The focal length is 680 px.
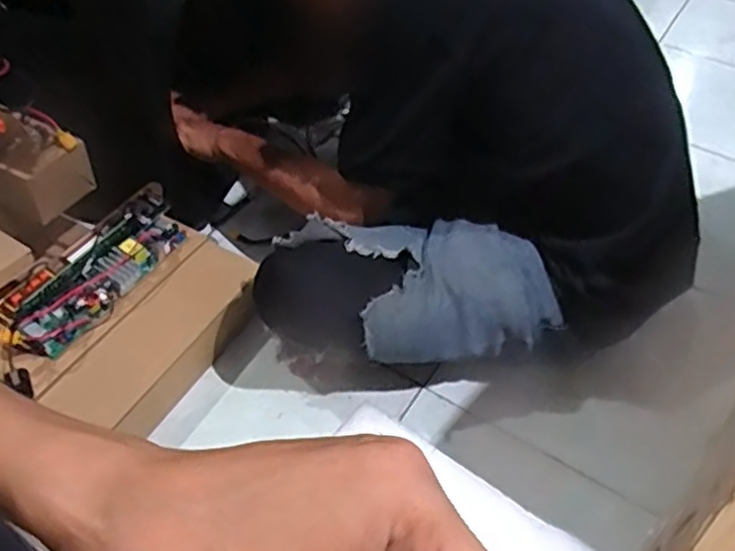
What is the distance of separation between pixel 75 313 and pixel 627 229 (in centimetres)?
62.7

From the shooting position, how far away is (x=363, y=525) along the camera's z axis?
0.17m

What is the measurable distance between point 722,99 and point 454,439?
103.1 cm

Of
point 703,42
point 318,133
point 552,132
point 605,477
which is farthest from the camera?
point 703,42

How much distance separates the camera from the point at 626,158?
71.0cm

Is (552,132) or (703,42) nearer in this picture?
(552,132)

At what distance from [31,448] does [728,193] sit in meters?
1.24

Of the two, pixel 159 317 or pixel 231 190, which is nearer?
pixel 159 317

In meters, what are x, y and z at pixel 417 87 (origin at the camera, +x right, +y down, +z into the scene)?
(0.050, -0.190, 0.691)

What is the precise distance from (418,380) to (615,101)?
0.40m

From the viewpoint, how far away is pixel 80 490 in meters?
0.18

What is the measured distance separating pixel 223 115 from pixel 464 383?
55.2cm

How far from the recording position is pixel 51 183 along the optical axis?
0.81m

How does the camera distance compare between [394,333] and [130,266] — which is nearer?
[394,333]

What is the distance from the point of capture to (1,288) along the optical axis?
2.406 ft

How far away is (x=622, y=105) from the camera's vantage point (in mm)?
677

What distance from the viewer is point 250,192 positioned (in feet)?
3.60

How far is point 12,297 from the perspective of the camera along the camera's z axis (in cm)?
72.0

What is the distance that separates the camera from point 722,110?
1403mm

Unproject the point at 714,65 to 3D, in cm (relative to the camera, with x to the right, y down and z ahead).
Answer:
(74.8, -45.5, 151.4)

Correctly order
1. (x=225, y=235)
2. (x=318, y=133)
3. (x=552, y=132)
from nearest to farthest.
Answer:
(x=552, y=132) < (x=225, y=235) < (x=318, y=133)

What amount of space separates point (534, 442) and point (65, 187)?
0.65 meters

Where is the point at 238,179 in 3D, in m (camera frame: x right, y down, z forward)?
(-0.210, -0.157, 1.099)
